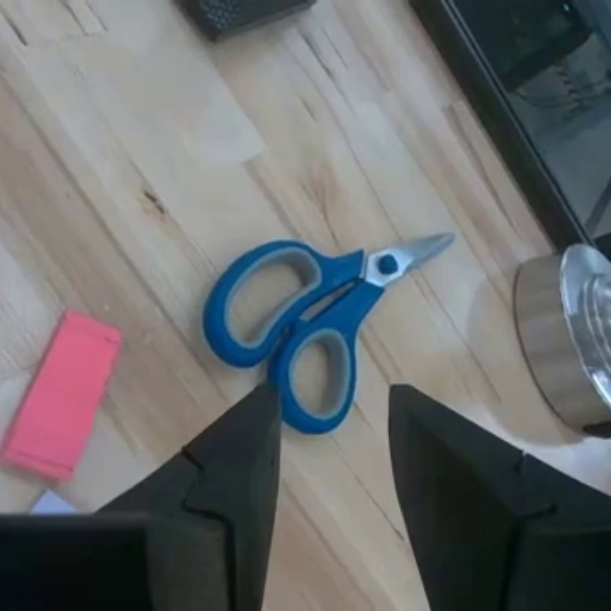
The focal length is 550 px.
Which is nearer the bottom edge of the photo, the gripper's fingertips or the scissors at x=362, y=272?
the gripper's fingertips
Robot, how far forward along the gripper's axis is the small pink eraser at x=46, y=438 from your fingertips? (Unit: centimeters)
around 3.5cm
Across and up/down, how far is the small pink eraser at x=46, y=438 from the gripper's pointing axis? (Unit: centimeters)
left 7.7cm, down 3.2cm
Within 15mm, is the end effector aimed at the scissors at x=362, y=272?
no
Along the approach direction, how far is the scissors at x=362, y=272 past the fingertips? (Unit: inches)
around 6.0in
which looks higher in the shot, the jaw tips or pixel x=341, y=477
the jaw tips
